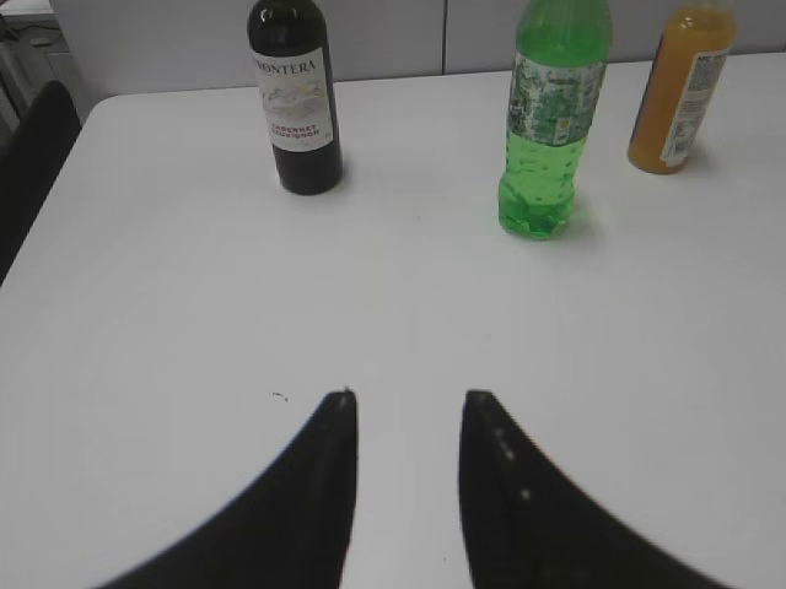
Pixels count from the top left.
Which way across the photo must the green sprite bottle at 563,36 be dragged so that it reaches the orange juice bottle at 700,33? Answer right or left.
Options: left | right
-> right
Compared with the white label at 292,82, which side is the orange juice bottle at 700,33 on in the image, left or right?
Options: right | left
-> right
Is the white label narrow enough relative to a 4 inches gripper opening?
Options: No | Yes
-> Yes
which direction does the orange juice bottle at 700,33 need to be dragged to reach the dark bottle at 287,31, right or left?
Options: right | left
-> left
